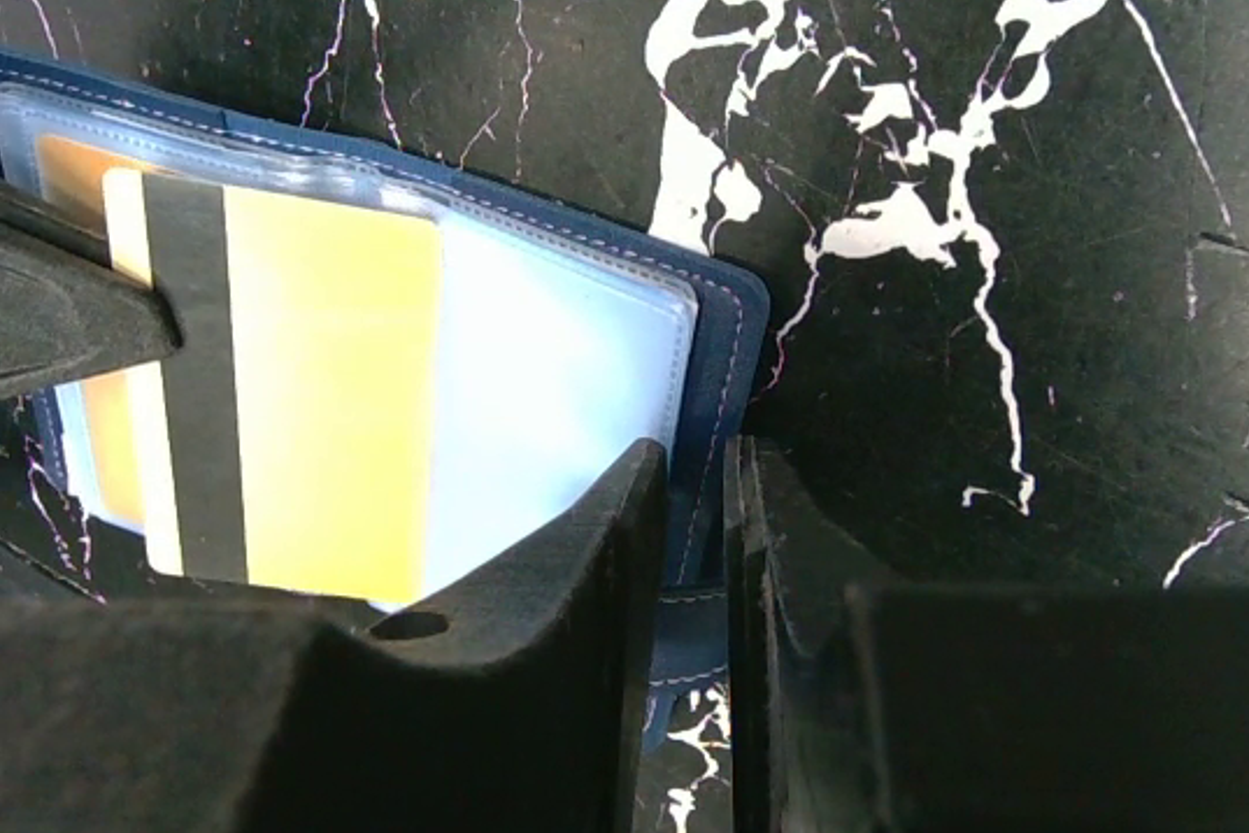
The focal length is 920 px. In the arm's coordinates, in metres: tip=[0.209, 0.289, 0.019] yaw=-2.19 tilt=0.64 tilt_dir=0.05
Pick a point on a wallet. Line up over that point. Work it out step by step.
Wallet: at (568, 336)
Where the gripper would land: (696, 451)
Gap right in the image ≈ -0.021 m
Gap up in the image ≈ 0.019 m
Image right, in the arm's axes = (cos(yaw), sin(yaw)) = (cos(-2.19), sin(-2.19)) = (-0.580, -0.814)
Image up, in the arm's axes = (-sin(yaw), cos(yaw)) = (0.814, -0.580)
Move = gap right * image right + gap up * image up = -0.021 * (-0.580, -0.814) + 0.019 * (0.814, -0.580) = (0.028, 0.006) m
New position = tip + move = (0.209, 0.289) + (0.028, 0.006) = (0.237, 0.295) m
Distance to move = sqrt(0.028^2 + 0.006^2) = 0.029 m
Lined up to begin with (within 0.02 m)? 0.029 >= 0.02, so no
